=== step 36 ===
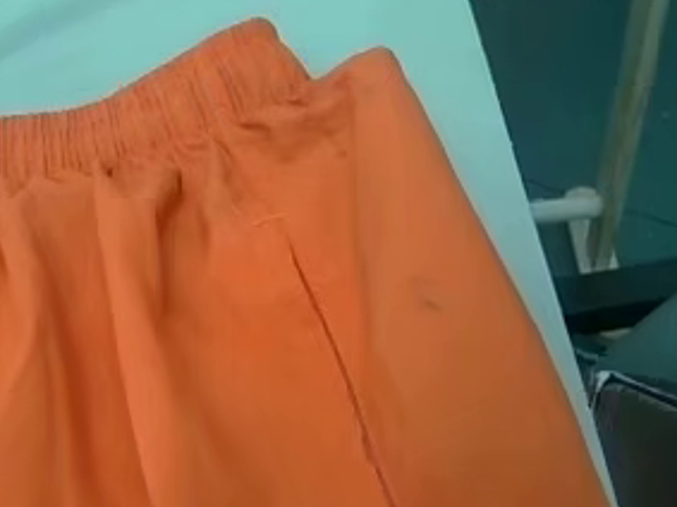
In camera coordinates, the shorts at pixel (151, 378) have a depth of 0.21 m.
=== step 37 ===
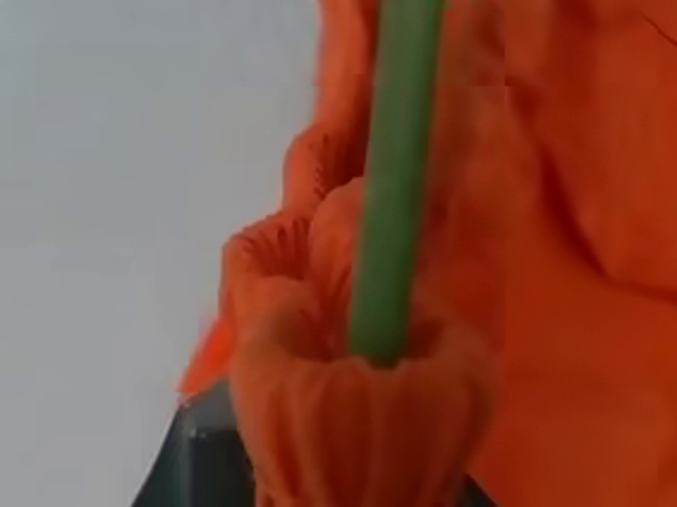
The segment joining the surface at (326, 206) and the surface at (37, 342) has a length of 0.23 m.
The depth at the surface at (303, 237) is 0.08 m.
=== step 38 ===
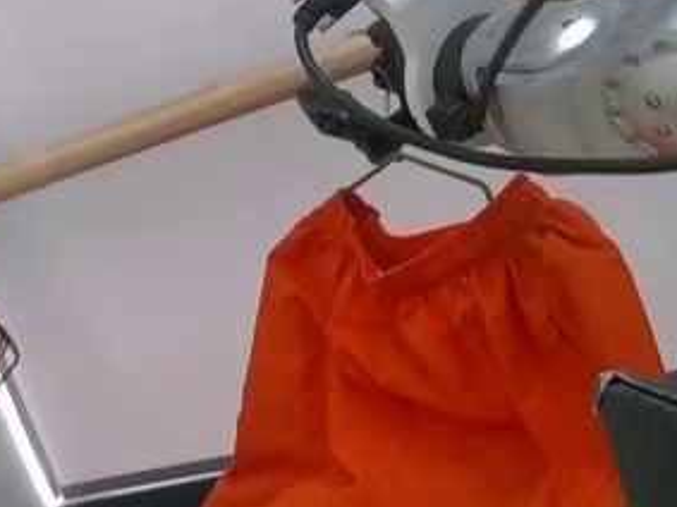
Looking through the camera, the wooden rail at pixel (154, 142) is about 0.70 m away.
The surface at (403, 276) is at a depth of 0.64 m.
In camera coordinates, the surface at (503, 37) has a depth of 0.38 m.
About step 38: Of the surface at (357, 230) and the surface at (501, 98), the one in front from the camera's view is the surface at (501, 98).
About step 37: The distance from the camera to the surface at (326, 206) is 0.08 m.
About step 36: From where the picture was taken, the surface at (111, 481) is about 0.20 m away.
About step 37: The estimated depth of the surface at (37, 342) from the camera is 0.29 m.
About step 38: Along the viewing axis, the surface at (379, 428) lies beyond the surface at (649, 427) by 0.60 m.
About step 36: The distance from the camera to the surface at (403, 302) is 0.21 m.
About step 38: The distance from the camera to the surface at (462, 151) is 0.40 m.
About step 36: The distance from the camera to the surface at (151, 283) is 0.23 m.
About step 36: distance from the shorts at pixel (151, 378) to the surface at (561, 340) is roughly 0.09 m
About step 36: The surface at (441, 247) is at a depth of 0.21 m.
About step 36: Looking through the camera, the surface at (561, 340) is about 0.22 m away.
